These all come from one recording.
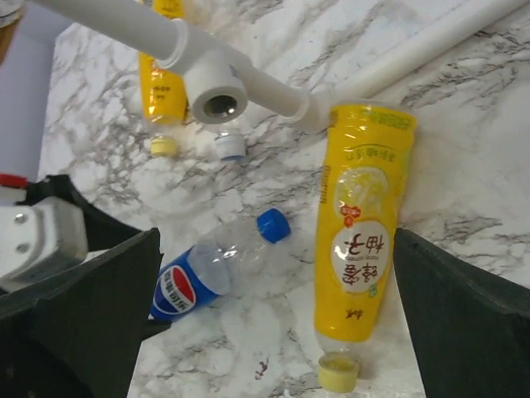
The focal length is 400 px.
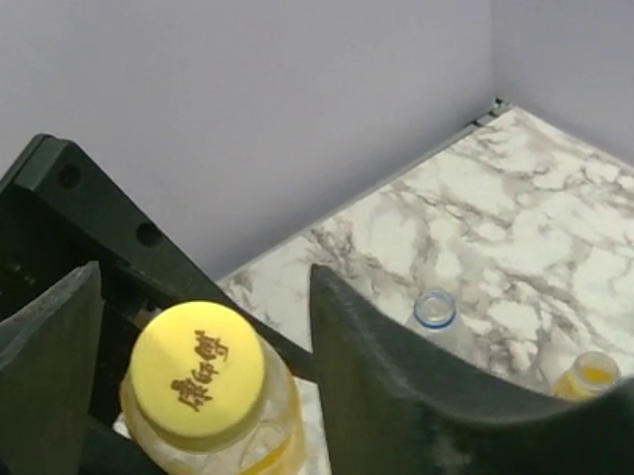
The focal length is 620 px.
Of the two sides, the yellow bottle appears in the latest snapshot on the left.
